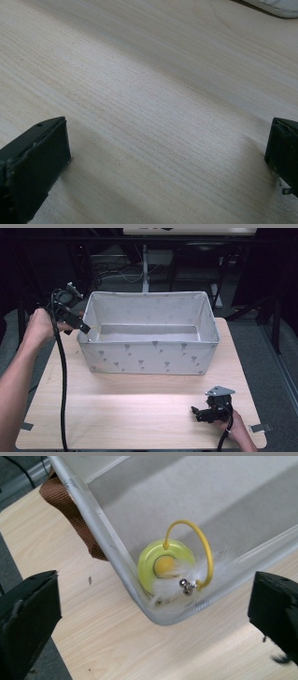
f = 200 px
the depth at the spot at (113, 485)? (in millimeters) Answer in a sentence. The distance from the camera to the spot at (113, 485) comes out to 369mm.
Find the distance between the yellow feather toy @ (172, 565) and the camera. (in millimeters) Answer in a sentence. Measured from the camera, the yellow feather toy @ (172, 565) is 274mm away.
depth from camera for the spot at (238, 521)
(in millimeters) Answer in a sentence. The photo places the spot at (238, 521) at a depth of 346mm.
